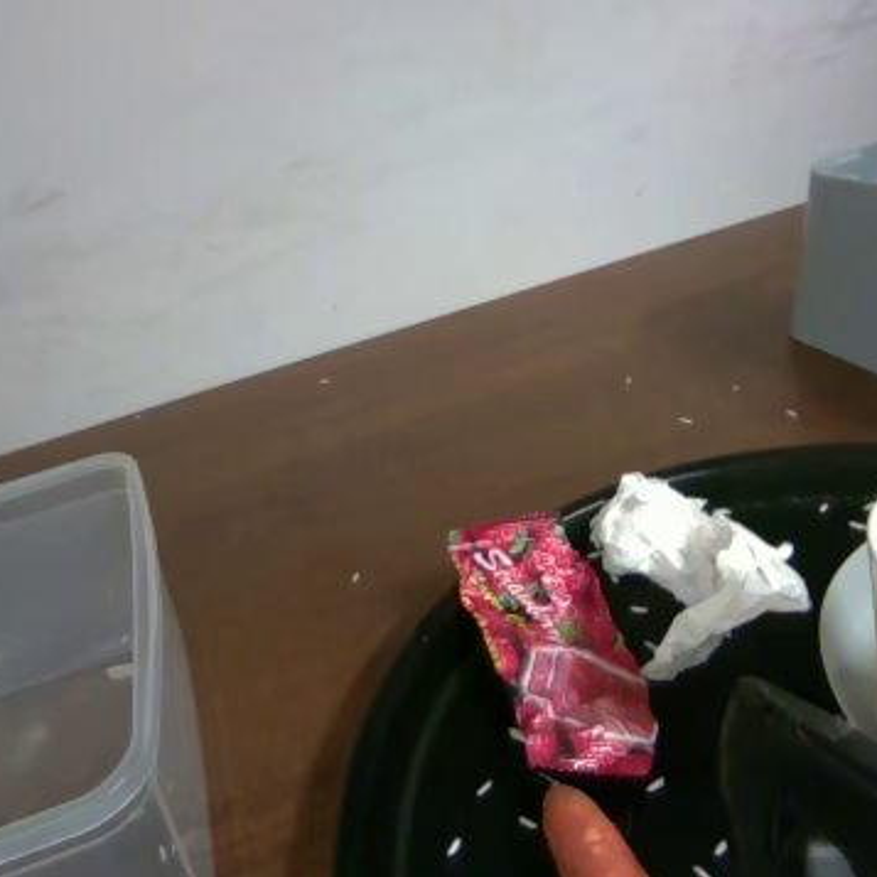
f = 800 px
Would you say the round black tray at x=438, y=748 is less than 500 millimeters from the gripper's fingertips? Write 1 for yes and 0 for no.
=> 1
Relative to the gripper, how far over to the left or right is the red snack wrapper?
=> Roughly 80 millimeters right for the red snack wrapper.
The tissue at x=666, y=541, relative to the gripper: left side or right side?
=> I'd say right.
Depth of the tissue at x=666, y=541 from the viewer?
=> The depth is 328 millimeters.
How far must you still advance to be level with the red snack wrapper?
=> 201 millimeters from the fingertips.
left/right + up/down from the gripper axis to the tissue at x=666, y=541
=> You'd move 136 millimeters right and 109 millimeters down.
